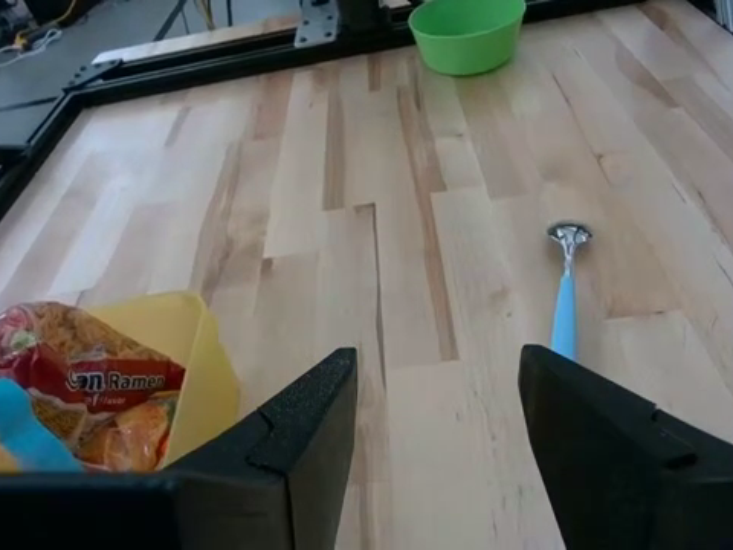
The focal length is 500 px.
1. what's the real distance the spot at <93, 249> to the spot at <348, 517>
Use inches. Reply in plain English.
The Euclidean distance from the spot at <93, 249> to the spot at <348, 517> measures 12.7 in.
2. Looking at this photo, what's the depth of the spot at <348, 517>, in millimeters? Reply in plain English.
The spot at <348, 517> is at a depth of 237 mm.
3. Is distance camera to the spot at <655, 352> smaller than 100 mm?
No.
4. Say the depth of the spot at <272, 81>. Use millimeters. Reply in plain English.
The depth of the spot at <272, 81> is 582 mm.
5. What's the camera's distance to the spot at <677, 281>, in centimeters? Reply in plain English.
The distance between the lens and the spot at <677, 281> is 28.7 cm.
